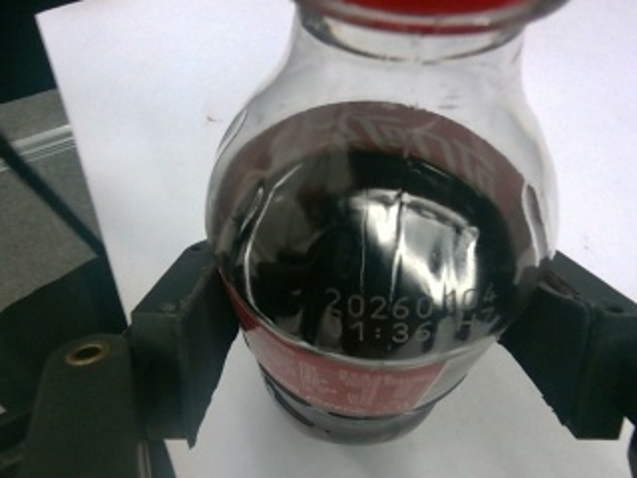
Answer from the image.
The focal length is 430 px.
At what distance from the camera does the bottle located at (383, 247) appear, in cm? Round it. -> Approx. 7cm
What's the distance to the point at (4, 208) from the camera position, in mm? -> Approx. 918mm
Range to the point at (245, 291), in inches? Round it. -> Approx. 3in
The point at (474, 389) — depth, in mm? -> Approx. 176mm
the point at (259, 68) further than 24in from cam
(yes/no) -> No
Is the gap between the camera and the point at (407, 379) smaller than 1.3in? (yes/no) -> No
